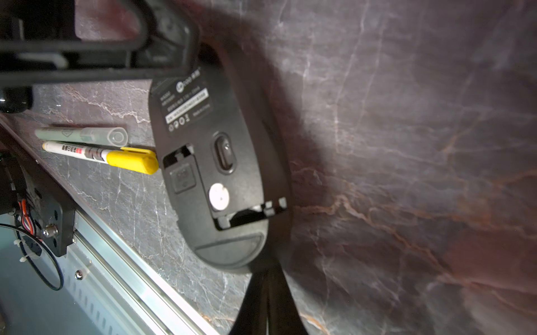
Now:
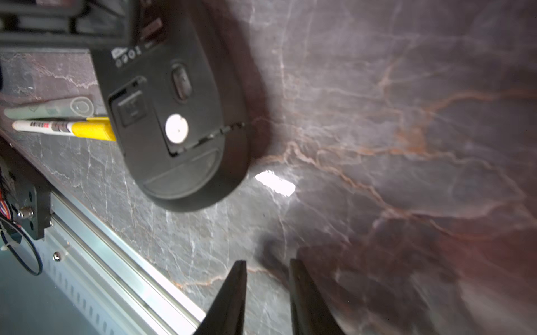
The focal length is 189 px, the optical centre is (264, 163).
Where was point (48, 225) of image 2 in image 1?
[70, 243]
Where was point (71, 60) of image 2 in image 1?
[107, 89]
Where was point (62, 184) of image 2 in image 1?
[88, 204]
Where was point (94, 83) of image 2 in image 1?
[130, 114]
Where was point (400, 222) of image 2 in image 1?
[457, 288]
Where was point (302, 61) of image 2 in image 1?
[358, 119]
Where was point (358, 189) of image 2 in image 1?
[412, 250]
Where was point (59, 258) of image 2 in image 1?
[81, 276]
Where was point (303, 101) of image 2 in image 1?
[356, 158]
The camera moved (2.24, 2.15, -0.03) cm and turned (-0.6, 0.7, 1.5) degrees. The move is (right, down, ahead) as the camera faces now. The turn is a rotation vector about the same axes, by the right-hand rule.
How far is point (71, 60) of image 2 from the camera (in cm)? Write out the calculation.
Match in image 1: (107, 89)
Lens distortion: small, but non-square pixels can throw off triangulation
Depth ~ 14.0 cm
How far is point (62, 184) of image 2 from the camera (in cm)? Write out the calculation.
Match in image 1: (88, 204)
Lens distortion: small
With the camera's turn undone = (88, 204) rotated by (0.6, -0.7, -1.5) degrees = (85, 207)
Parallax in x = 85 - 62 = 23 px
Pixels from centre = 85 - 264 = -179 px
Depth = (focal length * move right - pixels from centre * move ahead) / parallax = (189 * 2.24 - (-179) * (-0.03)) / 23 = (423.36 - 5.37) / 23 = 417.99 / 23 = 18.2 cm
